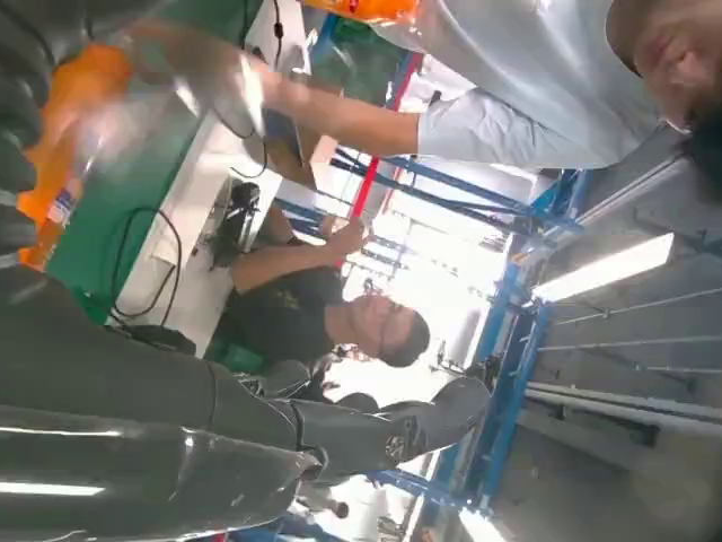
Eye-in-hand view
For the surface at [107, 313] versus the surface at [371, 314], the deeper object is the surface at [371, 314].
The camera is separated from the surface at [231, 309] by 1.38 m.
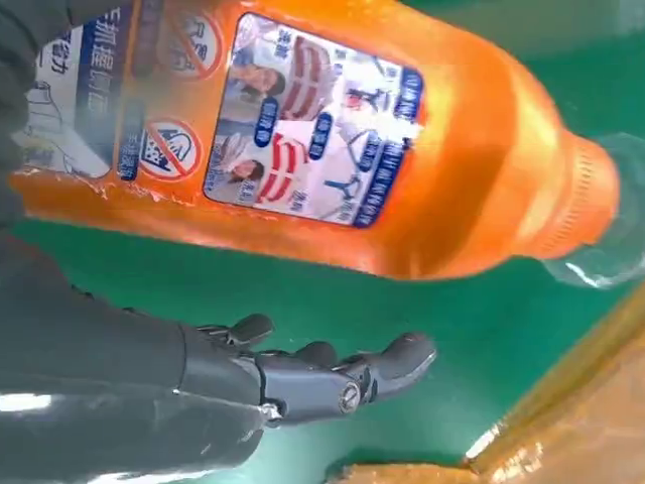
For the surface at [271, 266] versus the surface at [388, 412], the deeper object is the surface at [388, 412].
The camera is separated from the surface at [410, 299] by 0.23 m.
